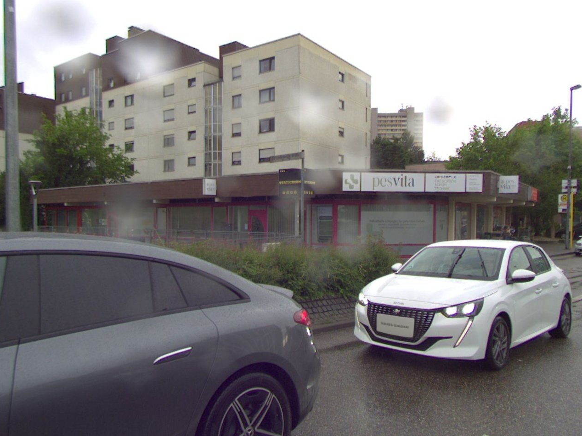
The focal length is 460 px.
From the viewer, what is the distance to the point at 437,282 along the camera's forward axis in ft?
18.6

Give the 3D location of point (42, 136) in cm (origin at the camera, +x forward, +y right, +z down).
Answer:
(3744, -2129, -674)

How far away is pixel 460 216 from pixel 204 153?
28.1 metres

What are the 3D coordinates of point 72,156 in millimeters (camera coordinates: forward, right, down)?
(38153, -19043, -5207)

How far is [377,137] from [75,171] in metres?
49.8

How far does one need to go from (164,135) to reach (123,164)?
271 inches

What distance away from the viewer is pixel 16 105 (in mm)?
5524

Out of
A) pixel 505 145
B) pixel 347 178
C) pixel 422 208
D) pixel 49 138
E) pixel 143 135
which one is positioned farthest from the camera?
pixel 143 135

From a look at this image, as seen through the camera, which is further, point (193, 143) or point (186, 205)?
point (193, 143)

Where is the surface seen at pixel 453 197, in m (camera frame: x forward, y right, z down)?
(24.78, 8.39, -1.01)

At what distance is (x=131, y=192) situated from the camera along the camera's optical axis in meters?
28.3

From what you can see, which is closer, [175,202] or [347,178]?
[347,178]

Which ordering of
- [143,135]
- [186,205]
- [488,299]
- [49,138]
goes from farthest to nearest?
1. [143,135]
2. [49,138]
3. [186,205]
4. [488,299]

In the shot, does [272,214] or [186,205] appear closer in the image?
[272,214]

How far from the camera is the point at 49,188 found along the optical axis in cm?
3376

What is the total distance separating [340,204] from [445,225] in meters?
6.36

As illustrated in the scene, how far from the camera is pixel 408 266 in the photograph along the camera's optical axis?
6.82 m

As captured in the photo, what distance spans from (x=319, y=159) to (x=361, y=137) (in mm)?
9846

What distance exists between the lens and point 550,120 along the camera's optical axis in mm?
42774

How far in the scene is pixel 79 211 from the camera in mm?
33335

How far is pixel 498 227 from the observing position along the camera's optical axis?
34.5 metres

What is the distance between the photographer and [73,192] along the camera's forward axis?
31844 mm

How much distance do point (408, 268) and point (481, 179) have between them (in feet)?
55.0
